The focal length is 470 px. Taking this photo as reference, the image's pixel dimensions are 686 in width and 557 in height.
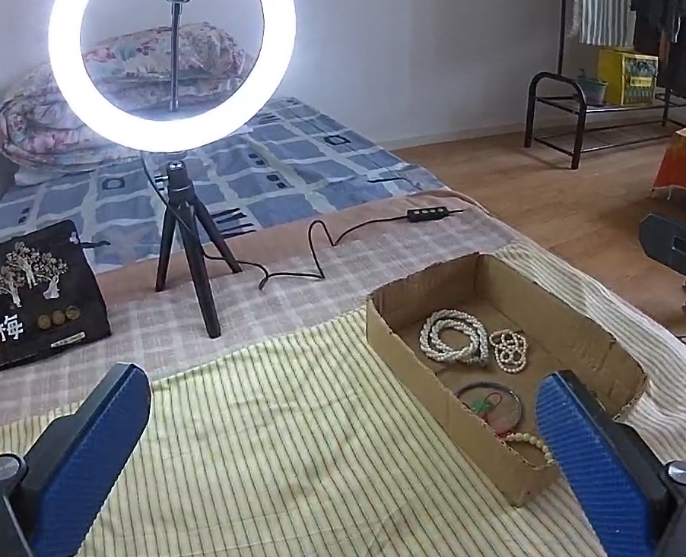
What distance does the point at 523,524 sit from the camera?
315mm

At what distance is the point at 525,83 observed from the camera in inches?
82.10

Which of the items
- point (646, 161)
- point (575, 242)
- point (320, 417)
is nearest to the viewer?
point (320, 417)

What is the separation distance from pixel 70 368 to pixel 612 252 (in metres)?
1.370

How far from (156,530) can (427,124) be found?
199.0 centimetres

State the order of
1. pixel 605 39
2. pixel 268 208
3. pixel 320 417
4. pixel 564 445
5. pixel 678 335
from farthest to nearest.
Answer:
pixel 605 39, pixel 678 335, pixel 268 208, pixel 320 417, pixel 564 445

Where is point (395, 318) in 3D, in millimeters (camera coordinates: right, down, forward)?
(57, 43, 508)

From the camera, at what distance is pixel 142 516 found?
32.6 centimetres

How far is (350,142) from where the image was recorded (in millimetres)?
1173

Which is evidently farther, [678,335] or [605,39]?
[605,39]

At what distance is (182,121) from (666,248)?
448 millimetres

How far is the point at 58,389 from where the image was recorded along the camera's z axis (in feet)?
1.444

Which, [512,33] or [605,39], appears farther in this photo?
[512,33]

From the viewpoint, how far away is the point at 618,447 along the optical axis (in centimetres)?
7.4

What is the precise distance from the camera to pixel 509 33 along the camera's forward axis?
1911 mm

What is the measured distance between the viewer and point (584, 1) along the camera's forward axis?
153.5 cm

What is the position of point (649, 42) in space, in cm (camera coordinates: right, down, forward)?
(165.6, -121.8, 187.1)

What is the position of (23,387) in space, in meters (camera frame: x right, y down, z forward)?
(-0.363, 0.134, 0.436)

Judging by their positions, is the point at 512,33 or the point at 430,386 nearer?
the point at 430,386

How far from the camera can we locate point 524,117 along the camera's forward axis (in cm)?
219.2

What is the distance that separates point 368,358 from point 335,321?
0.236 feet

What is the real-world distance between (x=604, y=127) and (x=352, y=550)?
2653 millimetres

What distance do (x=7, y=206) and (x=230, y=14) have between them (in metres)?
1.007
